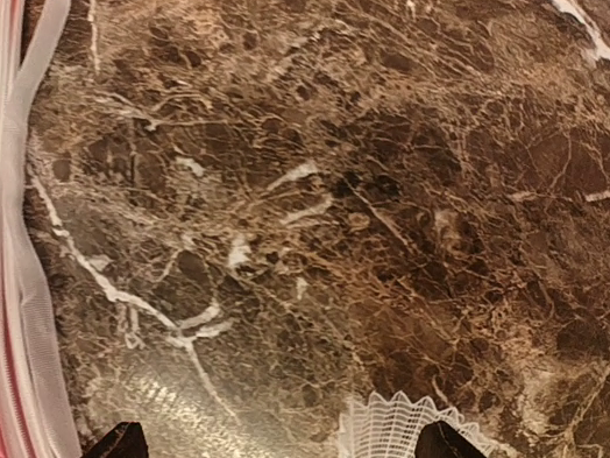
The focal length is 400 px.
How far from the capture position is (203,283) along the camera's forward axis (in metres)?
0.174

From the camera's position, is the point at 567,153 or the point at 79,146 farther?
the point at 79,146

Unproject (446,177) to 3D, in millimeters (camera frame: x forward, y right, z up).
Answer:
(161, 60, 22)

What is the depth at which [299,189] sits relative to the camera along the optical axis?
17.0 cm

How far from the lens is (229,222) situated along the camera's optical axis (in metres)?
0.173

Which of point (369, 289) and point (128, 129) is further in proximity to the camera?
point (128, 129)

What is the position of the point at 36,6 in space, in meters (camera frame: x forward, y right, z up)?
(0.204, -0.183, 0.158)

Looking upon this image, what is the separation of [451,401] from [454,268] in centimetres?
5.8

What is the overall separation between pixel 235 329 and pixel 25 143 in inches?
6.63

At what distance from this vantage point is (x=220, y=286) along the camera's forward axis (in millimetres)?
172

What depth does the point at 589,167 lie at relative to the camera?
0.150 m

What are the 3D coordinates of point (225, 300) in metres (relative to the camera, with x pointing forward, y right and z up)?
(0.171, -0.035, -0.031)

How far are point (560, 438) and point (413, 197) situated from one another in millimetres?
135

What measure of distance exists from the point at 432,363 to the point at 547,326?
0.055 metres

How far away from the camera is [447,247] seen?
0.159m

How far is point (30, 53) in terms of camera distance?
7.51 inches

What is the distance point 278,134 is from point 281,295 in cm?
7.0

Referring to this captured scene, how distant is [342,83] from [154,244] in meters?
0.114

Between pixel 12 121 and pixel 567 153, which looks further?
pixel 12 121

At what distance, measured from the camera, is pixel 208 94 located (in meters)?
0.179

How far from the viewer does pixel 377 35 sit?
0.553ft
